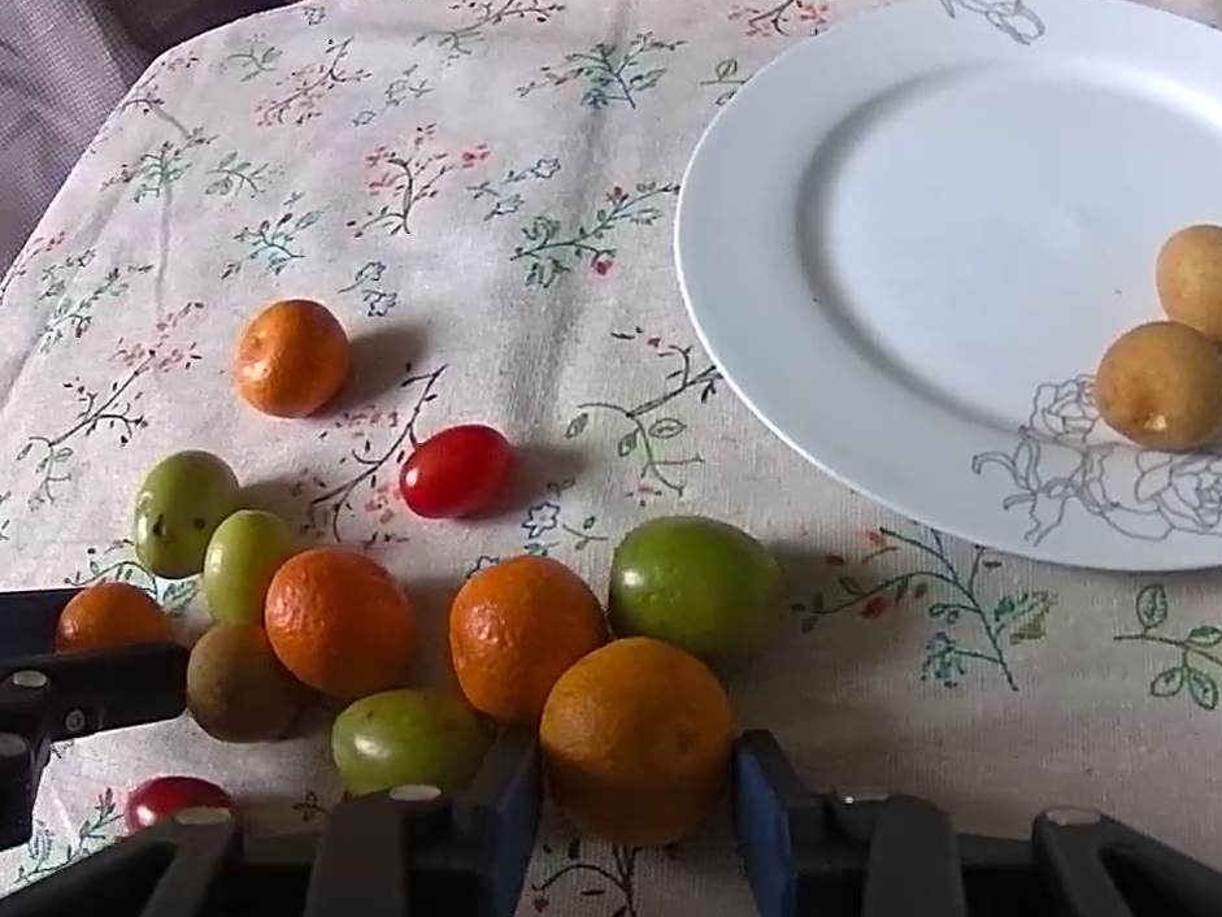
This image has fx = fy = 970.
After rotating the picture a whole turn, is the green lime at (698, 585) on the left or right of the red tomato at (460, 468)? right
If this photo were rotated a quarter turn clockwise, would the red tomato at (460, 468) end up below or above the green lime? above
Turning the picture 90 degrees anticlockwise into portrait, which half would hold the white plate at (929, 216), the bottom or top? top
